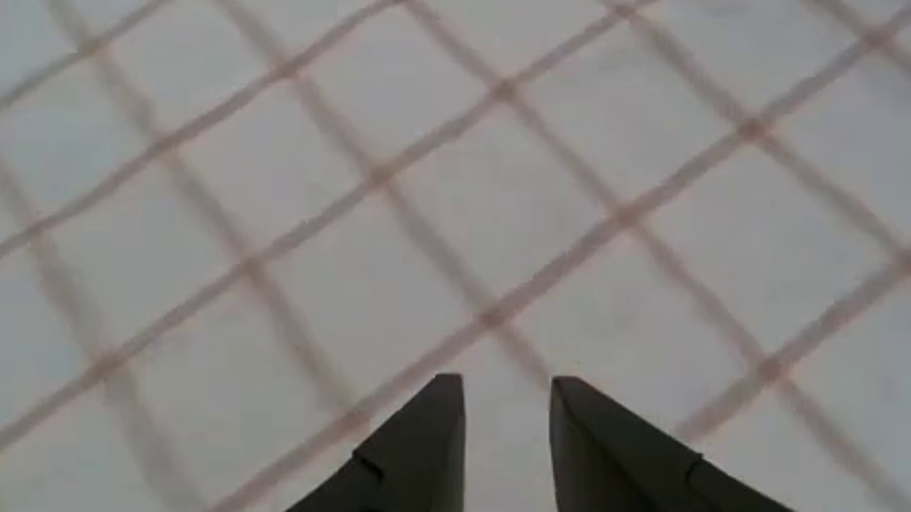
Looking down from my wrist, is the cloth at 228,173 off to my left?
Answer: yep
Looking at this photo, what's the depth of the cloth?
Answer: Roughly 25.9 cm.
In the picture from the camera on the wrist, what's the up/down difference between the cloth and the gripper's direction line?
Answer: Just 0.8 cm up.
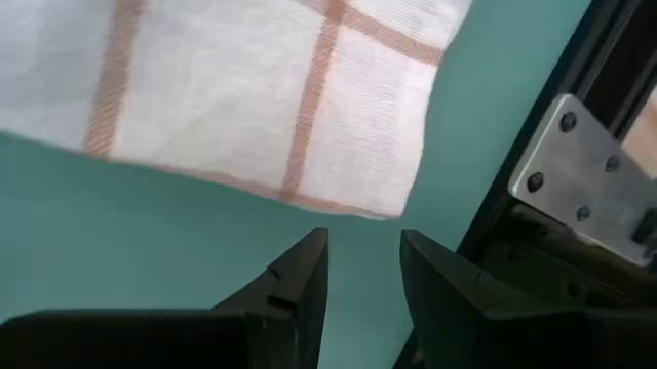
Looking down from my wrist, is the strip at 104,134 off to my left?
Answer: yep
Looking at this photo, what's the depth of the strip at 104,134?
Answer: Roughly 9.3 cm.
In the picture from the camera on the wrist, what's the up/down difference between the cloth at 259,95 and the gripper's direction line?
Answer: Just 4.5 cm up.
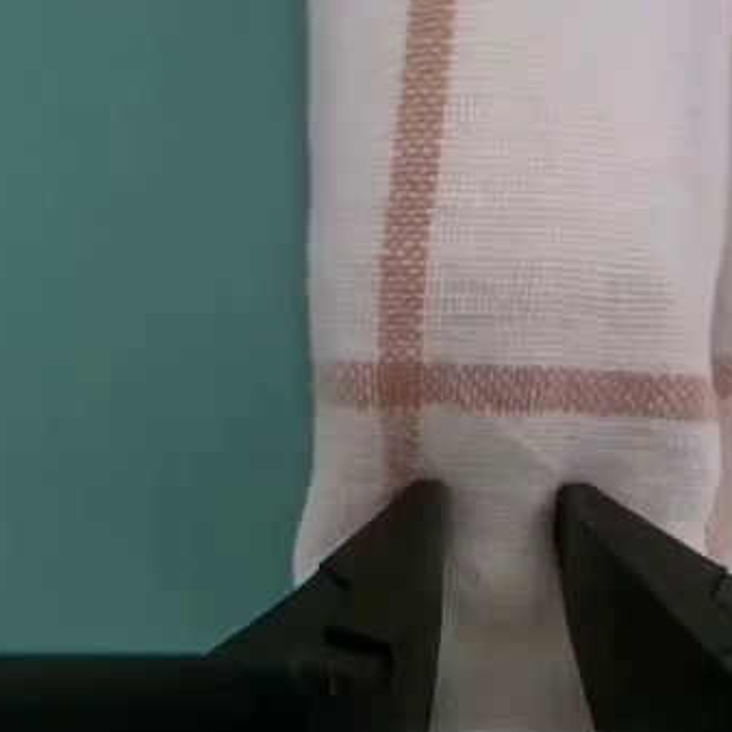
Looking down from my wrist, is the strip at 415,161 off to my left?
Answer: yep
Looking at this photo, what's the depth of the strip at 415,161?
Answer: Roughly 10.7 cm.
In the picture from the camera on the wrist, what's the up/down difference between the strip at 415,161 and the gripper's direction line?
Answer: Just 5.1 cm up.
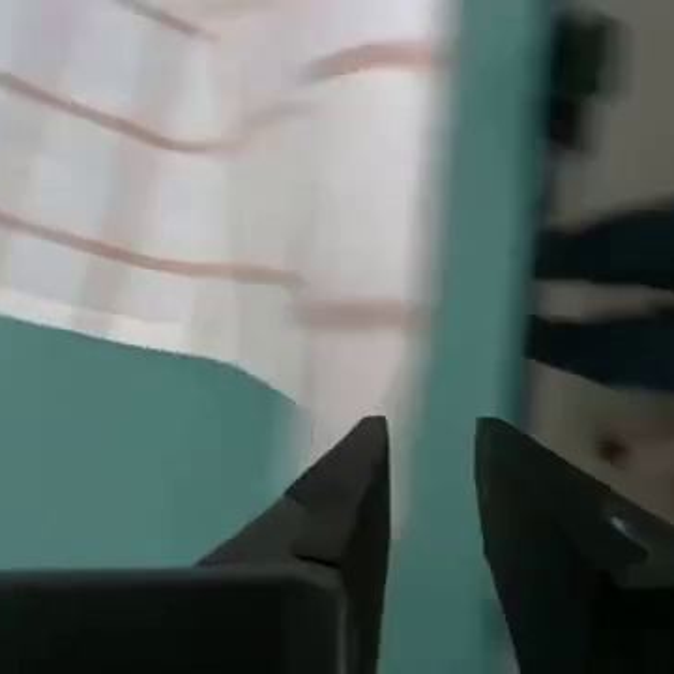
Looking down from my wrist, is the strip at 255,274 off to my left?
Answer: yep
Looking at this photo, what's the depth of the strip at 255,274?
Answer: Roughly 34.1 cm.
